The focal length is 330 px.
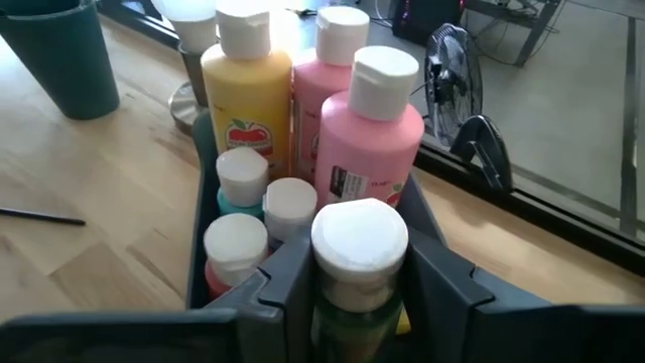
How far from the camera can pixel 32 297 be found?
8.39 inches

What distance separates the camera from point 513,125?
78.46 inches

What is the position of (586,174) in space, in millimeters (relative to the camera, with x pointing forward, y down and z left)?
(1732, -32, -1379)

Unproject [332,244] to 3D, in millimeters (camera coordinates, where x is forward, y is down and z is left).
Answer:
(89, 17, -1)

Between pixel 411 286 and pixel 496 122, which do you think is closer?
pixel 411 286

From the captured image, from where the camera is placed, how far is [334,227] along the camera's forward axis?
9.3cm

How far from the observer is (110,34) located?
47.4cm

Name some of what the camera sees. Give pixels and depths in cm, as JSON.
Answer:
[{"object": "white-capped bottle", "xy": [360, 251], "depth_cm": 8.7}, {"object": "yellow bottle", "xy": [247, 91], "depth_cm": 17.2}, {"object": "bin", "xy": [202, 202], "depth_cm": 21.6}]

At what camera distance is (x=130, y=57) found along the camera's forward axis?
435 mm

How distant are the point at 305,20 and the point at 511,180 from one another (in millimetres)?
2706

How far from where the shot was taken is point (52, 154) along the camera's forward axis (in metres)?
0.300

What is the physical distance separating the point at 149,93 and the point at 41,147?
122 millimetres

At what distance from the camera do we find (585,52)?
115.13 inches

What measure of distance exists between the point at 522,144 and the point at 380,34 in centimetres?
143.0

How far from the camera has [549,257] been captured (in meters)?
0.275

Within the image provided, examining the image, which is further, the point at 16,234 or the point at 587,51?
the point at 587,51

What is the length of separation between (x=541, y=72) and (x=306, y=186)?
3.058m

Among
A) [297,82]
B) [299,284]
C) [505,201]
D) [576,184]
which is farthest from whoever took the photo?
[576,184]
